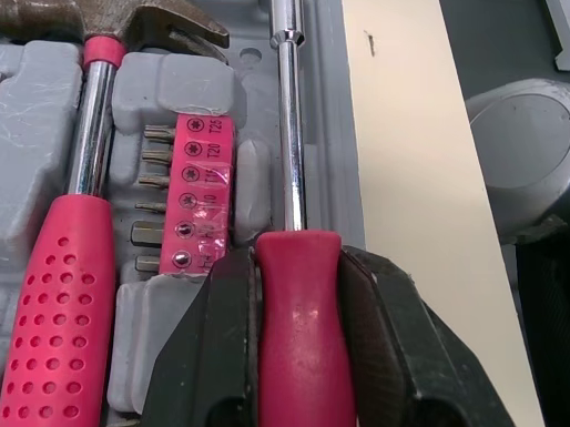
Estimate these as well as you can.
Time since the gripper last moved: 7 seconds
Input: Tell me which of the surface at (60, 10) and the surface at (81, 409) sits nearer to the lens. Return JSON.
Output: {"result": "surface at (81, 409)"}
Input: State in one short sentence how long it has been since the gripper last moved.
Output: The gripper last moved 7 seconds ago.
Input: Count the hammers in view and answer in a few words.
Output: One hammer.
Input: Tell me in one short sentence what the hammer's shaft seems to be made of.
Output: The hammer's shaft seems to be made of shiny metal.
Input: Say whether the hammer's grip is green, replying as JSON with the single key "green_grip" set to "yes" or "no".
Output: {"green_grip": "no"}
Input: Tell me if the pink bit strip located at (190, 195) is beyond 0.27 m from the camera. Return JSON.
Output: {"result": false}
